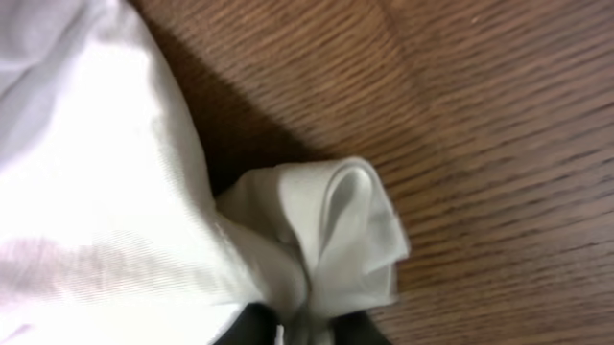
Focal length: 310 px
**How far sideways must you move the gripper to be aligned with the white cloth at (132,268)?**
2.1 inches to the left

